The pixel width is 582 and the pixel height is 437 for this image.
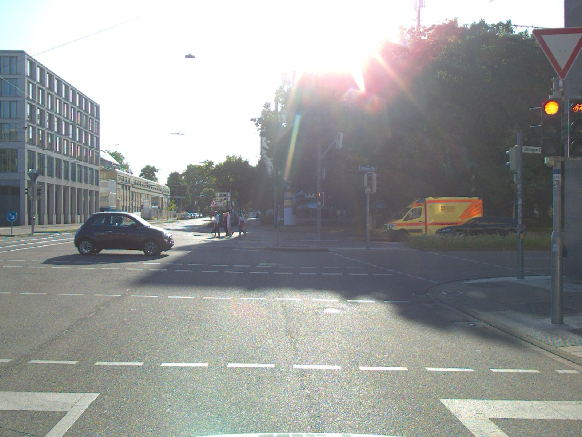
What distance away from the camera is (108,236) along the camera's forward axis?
20817 mm

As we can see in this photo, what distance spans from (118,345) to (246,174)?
229 feet

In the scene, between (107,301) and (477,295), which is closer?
(107,301)

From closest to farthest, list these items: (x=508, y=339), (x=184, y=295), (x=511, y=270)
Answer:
(x=508, y=339) < (x=184, y=295) < (x=511, y=270)

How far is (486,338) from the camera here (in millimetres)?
7989

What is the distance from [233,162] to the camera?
250ft

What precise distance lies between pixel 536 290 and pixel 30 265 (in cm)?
1337

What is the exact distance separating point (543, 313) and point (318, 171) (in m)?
31.5

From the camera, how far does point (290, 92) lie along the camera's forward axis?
51658 mm

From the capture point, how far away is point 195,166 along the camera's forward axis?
7887cm

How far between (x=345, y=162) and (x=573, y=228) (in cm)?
3052

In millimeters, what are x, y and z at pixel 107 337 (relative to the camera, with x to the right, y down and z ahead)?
(-2346, 1447, 7470)

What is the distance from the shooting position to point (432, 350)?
7.15 m

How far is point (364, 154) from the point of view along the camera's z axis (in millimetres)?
43114

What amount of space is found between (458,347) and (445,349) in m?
0.16

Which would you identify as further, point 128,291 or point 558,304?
point 128,291

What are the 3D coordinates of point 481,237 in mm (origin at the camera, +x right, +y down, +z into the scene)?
(8102, 776, 25319)

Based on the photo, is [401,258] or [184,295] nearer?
[184,295]

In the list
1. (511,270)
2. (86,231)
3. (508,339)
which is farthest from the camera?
(86,231)

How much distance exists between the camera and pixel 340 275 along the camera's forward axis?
15813 mm

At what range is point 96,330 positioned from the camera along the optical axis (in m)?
7.77

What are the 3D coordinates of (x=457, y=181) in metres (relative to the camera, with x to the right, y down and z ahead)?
(14.10, -2.97, 50.38)

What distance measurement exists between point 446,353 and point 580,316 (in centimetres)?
331
